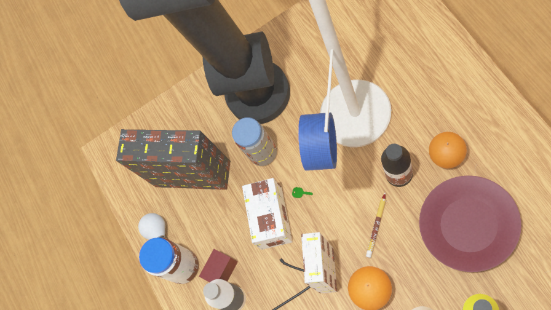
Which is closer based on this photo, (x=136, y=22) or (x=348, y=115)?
(x=348, y=115)

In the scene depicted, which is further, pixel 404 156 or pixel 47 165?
pixel 47 165

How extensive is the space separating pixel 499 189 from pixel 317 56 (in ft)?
1.607

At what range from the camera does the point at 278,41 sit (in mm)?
1571

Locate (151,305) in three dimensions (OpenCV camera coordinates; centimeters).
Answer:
(-37.8, 45.8, 209.4)

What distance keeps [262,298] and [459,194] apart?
0.448 m

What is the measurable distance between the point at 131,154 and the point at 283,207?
1.068 ft

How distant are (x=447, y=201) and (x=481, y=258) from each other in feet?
0.422

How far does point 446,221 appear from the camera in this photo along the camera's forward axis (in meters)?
1.358

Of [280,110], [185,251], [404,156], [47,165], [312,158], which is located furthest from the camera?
[47,165]

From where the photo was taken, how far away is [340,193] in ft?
4.688

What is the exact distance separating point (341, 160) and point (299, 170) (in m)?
0.092

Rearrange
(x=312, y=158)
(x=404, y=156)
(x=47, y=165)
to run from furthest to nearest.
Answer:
(x=47, y=165), (x=404, y=156), (x=312, y=158)

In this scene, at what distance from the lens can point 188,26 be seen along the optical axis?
1085 mm

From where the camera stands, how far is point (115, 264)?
7.096 ft

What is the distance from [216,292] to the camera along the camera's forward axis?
1.275m

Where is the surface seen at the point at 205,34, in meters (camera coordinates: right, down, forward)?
(-0.115, -0.198, 1.129)

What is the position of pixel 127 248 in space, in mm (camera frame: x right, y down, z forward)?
(-467, 296, 2169)

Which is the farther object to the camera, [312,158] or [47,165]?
[47,165]

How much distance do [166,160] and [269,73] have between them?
0.876ft

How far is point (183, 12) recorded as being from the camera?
3.411 ft

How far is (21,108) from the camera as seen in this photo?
7.960ft

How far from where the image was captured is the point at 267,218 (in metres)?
1.367
